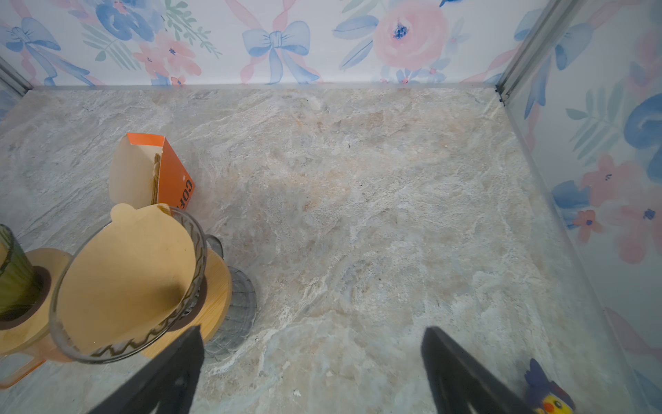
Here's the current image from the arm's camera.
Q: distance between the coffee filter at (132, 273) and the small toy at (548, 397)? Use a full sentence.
Going straight from the coffee filter at (132, 273) to the small toy at (548, 397) covers 42.6 centimetres.

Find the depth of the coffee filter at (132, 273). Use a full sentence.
The z-distance from the camera to the coffee filter at (132, 273) is 20.4 centimetres.

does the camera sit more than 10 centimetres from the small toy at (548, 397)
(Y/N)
Y

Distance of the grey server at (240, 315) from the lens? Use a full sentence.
From where the picture was taken, the grey server at (240, 315) is about 27.9 centimetres away.

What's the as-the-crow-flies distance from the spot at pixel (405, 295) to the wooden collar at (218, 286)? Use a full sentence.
distance from the spot at pixel (405, 295) to the wooden collar at (218, 286) is roughly 24.3 centimetres

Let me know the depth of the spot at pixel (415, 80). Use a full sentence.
Judging by eye, the spot at pixel (415, 80) is 54.2 centimetres from the camera.

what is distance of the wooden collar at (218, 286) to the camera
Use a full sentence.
The wooden collar at (218, 286) has a depth from the camera of 22.9 centimetres.

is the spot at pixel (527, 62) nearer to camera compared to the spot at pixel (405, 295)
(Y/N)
N

